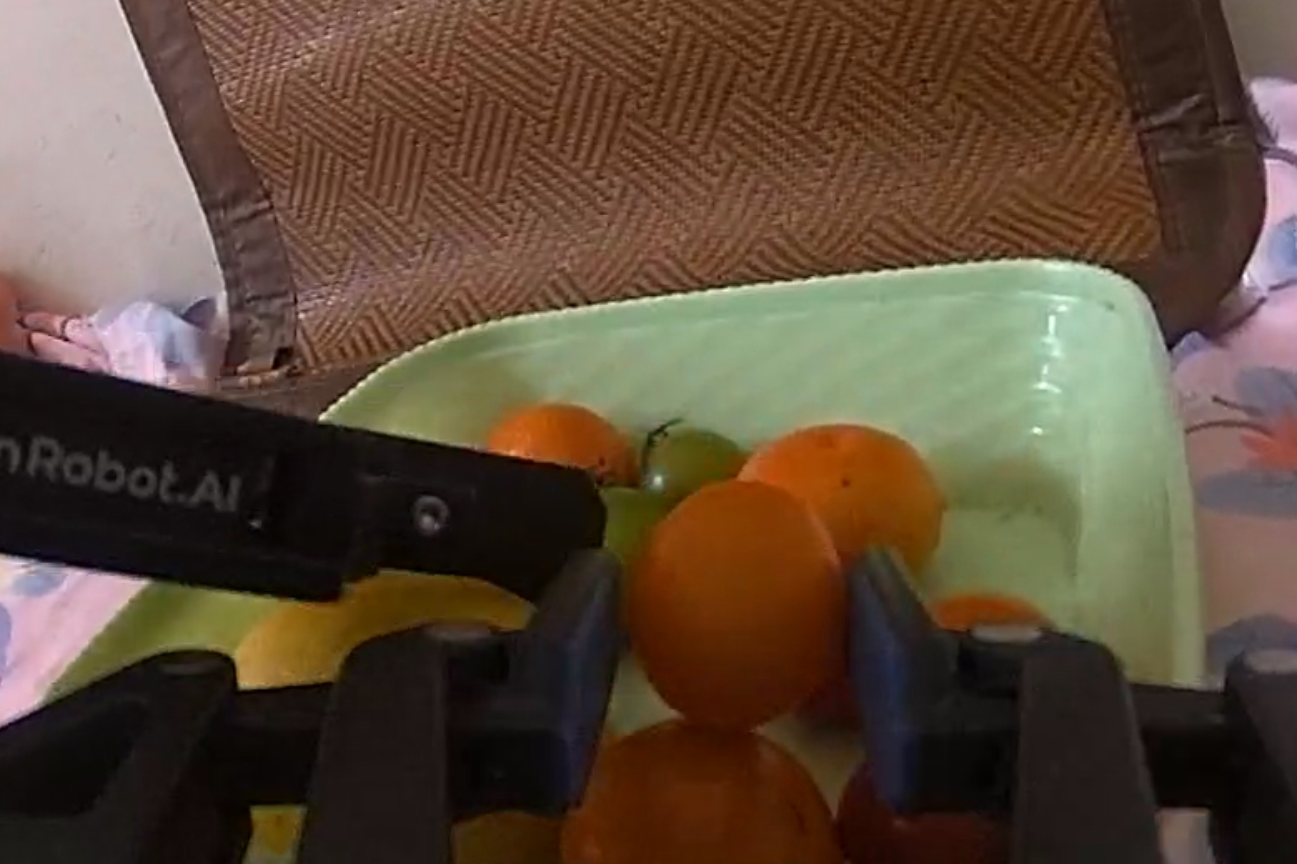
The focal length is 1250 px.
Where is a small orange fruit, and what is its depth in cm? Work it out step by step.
Pixel: (731, 588)
Edge pixels: (735, 481), (735, 726)
Apparent size = 726 - 481 = 245 px
True size: about 2.8 cm
Distance from the camera = focal length * true size / apparent size = 1250 * 2.8 / 245 = 14.3 cm
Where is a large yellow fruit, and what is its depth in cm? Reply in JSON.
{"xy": [305, 641], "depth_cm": 16.6}
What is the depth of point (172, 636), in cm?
20.1
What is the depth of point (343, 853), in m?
0.06
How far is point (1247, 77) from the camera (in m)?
0.38
